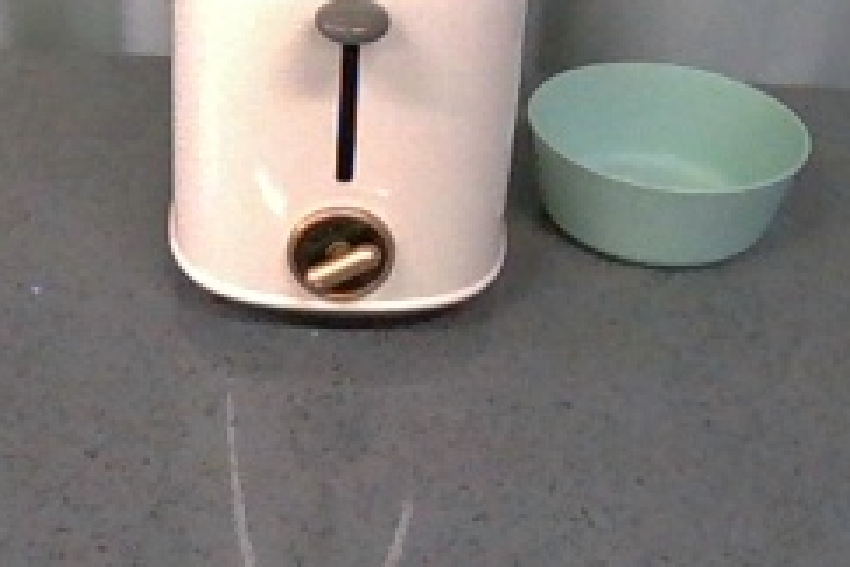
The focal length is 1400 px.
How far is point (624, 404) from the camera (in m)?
0.518
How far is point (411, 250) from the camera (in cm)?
52.5
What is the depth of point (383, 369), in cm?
53.6
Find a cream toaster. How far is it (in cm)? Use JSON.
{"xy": [351, 12], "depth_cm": 45.9}
